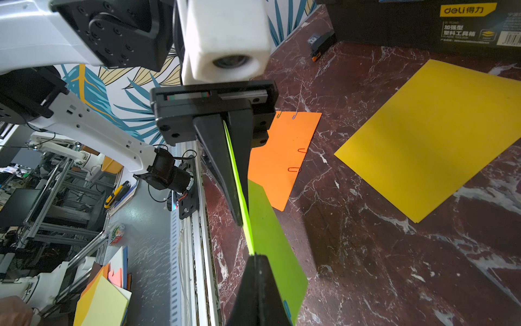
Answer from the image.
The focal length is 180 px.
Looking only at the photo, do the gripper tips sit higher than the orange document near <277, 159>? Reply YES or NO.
NO.
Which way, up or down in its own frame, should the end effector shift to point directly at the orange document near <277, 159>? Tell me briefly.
Shift down.
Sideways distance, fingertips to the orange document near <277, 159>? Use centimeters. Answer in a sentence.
Centering the tool tip on the orange document near <277, 159> calls for a sideways translation of 4.6 centimeters right.
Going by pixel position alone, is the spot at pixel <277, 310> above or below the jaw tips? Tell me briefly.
The spot at pixel <277, 310> appears below the jaw tips in the photo.
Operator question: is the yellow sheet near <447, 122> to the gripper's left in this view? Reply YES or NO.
NO.
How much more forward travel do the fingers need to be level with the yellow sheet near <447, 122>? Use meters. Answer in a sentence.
Counting only the direction the gripper points, the yellow sheet near <447, 122> is ahead of the jaw tips by 0.193 meters.
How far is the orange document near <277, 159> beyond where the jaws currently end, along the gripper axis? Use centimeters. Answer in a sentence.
The fingertips would draw even with the orange document near <277, 159> after a forward move of 30.6 centimeters.
